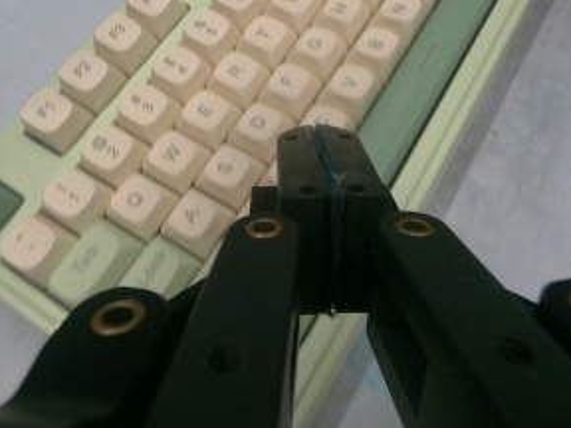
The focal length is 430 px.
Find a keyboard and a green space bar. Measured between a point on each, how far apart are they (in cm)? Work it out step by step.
Keyboard: pixel (258, 44), depth ≈ 15.5 cm
Green space bar: pixel (401, 111), depth ≈ 14.1 cm
Offset across the image ≈ 5.5 cm
Depth offset = 15.5 - 14.1 = 1.4 cm
Straight-line distance = √(offset across the image² + depth offset²) = √(5.5² + 1.4²) = 5.7 cm
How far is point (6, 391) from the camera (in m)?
0.15
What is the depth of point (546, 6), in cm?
18.7
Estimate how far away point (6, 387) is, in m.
0.15
